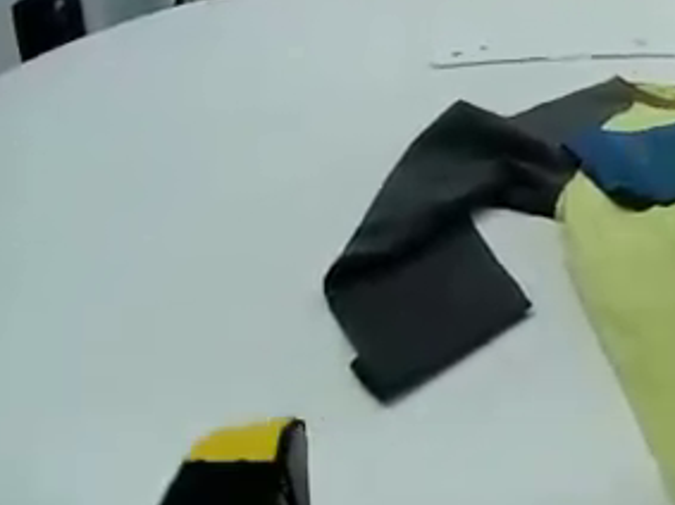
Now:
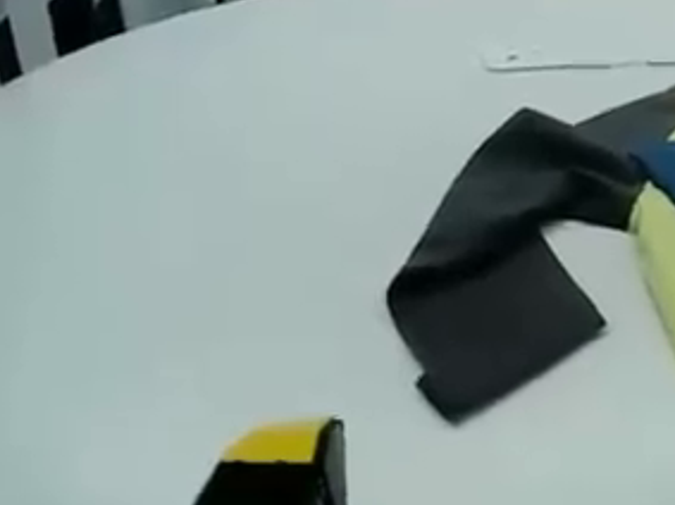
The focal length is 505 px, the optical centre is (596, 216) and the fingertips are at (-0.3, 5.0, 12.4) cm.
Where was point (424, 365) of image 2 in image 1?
[357, 348]
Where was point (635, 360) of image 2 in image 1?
[559, 343]
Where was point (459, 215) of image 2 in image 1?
[395, 204]
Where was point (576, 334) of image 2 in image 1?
[502, 317]
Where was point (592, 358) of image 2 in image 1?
[517, 340]
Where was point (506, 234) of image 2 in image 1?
[439, 222]
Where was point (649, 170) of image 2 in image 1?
[579, 159]
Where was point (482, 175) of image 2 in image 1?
[418, 165]
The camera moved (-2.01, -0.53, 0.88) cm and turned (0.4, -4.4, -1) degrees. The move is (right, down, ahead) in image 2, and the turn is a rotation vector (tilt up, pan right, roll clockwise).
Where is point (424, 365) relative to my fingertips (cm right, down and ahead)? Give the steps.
In image 1: (357, 348)
Lens distortion: too large to triangulate
Estimated depth ≈ 22.3 cm
Right of the camera ≈ -8.2 cm
Down from the camera ≈ 7.1 cm
From the fingertips = (right, down, depth) - fingertips = (-8.2, 7.1, 22.3) - (-0.3, 5.0, 12.4) = (-7.9, 2.1, 9.9) cm
Between the fingers? no
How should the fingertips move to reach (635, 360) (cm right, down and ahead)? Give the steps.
In image 1: (559, 343)
Lens distortion: too large to triangulate
Estimated depth ≈ 24.0 cm
Right of the camera ≈ 1.9 cm
Down from the camera ≈ 7.1 cm
From the fingertips = (right, down, depth) - fingertips = (1.9, 7.1, 24.0) - (-0.3, 5.0, 12.4) = (2.2, 2.1, 11.6) cm
Between the fingers? no
